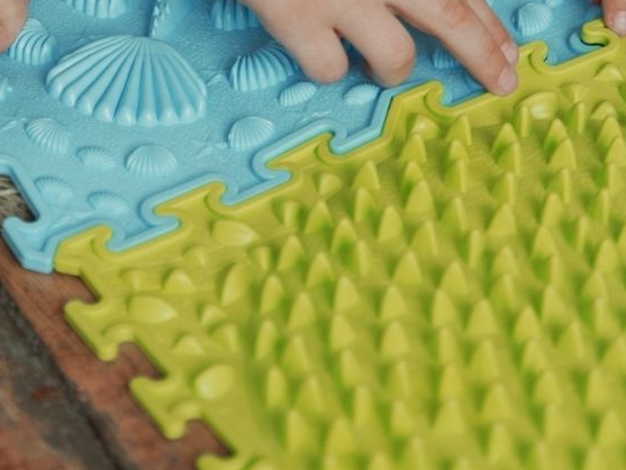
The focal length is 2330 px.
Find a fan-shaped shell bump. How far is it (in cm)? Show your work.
Pixel: (129, 82)
Endpoints: (50, 72), (206, 92)
Apparent span = √((206 - 50)² + (92 - 72)²) = 157 px
Real span ≈ 5.3 cm
Depth = focal length · real span / apparent span = 2330 · 5.3 / 157 = 78.7 cm
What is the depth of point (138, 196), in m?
0.756
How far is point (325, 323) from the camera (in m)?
0.713
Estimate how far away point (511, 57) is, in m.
0.795
